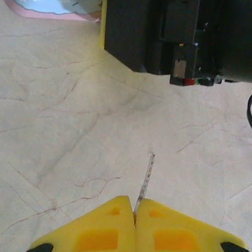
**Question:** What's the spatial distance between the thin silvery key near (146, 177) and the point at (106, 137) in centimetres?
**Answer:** 4.5 centimetres

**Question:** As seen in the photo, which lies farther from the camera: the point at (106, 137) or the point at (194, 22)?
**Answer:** the point at (106, 137)

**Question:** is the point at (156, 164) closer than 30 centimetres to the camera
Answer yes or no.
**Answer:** yes

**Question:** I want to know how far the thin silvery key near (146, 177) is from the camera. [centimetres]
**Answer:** 20.7 centimetres

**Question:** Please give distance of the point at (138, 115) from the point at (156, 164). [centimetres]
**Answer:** 4.2 centimetres

